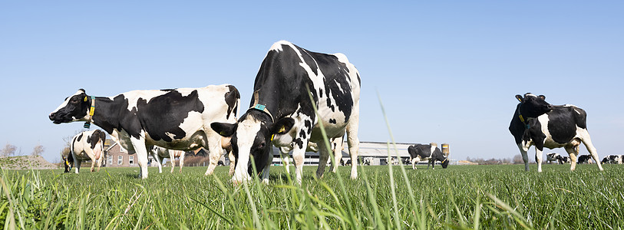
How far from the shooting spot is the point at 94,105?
10141mm

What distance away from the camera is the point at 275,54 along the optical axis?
21.5 feet

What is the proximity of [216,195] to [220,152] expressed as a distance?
7.52 meters

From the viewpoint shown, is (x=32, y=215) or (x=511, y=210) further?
(x=32, y=215)

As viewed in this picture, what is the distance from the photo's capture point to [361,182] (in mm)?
4832

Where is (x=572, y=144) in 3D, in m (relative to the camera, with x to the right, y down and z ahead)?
(8.82, 1.00, 14.01)

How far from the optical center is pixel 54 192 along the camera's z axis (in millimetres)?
2172

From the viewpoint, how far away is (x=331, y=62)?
7793 mm

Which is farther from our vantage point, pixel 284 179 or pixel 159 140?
pixel 159 140

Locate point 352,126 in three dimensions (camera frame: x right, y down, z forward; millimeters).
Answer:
(852, 233, 8656)

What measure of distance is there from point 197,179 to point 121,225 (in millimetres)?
4100

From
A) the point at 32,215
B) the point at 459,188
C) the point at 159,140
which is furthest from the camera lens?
the point at 159,140

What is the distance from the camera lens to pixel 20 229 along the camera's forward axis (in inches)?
62.8

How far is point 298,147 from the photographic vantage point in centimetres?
605

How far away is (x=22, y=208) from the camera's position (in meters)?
1.59

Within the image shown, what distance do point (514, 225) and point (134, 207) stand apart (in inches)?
77.8

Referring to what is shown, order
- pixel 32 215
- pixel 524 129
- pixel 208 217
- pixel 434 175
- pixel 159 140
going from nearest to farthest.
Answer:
pixel 32 215, pixel 208 217, pixel 434 175, pixel 159 140, pixel 524 129

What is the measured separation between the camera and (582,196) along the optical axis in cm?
270

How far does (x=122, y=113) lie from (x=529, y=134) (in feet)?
40.0

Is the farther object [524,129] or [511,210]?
[524,129]

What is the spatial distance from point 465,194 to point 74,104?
10.2 m

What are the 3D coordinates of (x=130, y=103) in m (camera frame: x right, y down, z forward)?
(-4.39, -0.29, 10.02)

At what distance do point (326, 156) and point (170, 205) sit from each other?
18.3ft
